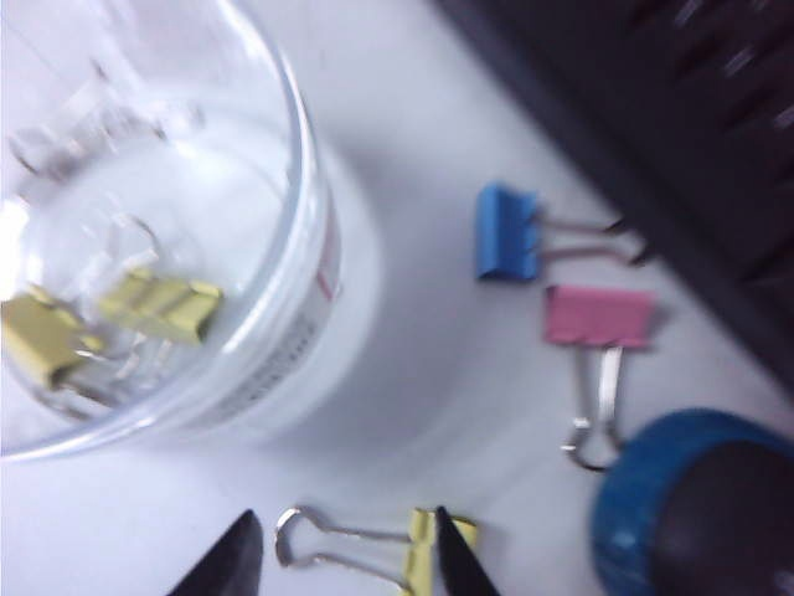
(1) To increase the gap between the pink clip @ (x=599, y=317) and the yellow clip @ (x=42, y=334) by moving only the pink clip @ (x=599, y=317), do I sweep it left or right in the image?
Solution: right
(2) If the gripper were directly over the yellow clip @ (x=42, y=334) but should be over the pink clip @ (x=599, y=317), which way should it shift to correct the error, left or right?
Solution: right
